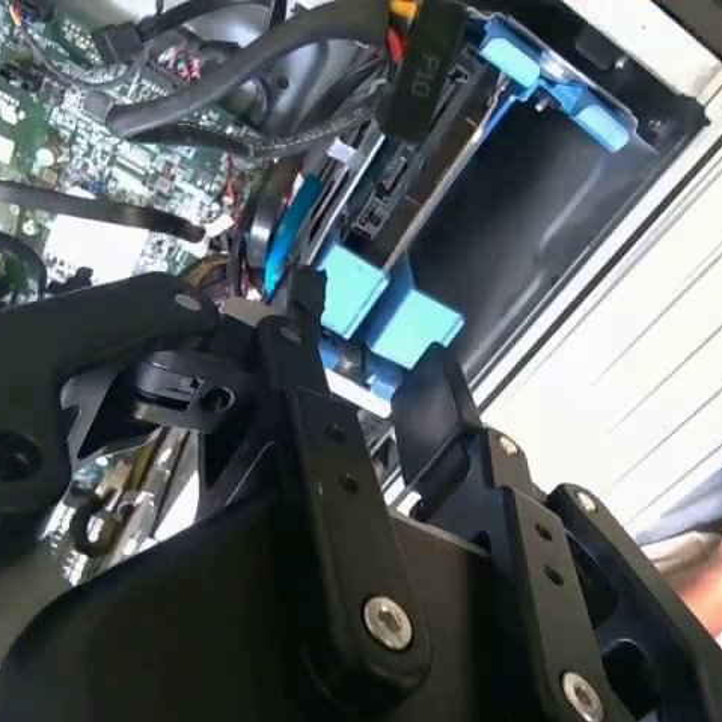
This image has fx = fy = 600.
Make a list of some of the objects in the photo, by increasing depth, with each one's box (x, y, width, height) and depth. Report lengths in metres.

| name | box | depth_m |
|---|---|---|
| black cable | [106, 0, 283, 140] | 0.103 |
| black cable | [136, 92, 245, 68] | 0.168 |
| black cable | [241, 157, 62, 111] | 0.210 |
| black cable | [298, 53, 88, 75] | 0.214 |
| black power connector | [92, 21, 53, 44] | 0.250 |
| black cable | [226, 238, 20, 59] | 0.252 |
| black cable | [185, 38, 56, 25] | 0.266 |
| black cable | [18, 21, 130, 69] | 0.276 |

